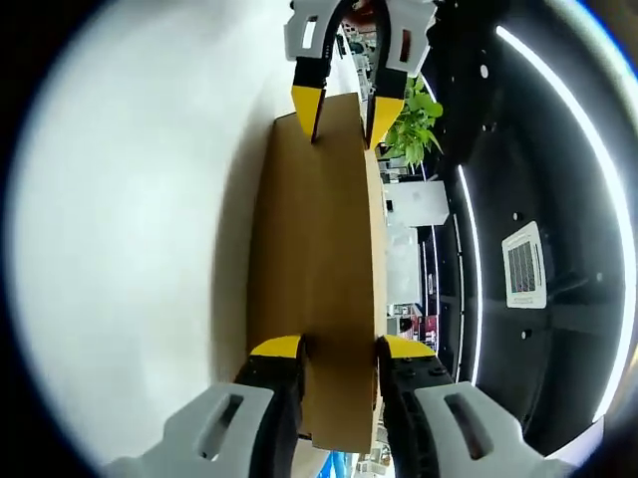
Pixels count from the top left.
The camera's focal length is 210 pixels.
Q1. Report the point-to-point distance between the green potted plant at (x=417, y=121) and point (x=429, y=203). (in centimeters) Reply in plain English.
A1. Going straight from the green potted plant at (x=417, y=121) to point (x=429, y=203) covers 528.0 centimeters.

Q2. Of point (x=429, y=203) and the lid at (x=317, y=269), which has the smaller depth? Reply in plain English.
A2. The nearer to the camera, of point (x=429, y=203) and the lid at (x=317, y=269), is the lid at (x=317, y=269).

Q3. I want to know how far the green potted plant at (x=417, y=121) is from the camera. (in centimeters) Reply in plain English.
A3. The distance from the camera to the green potted plant at (x=417, y=121) is 60.3 centimeters.

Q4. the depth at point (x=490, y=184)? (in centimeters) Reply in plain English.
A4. Relative to the camera, point (x=490, y=184) sits at a depth of 262.6 centimeters.

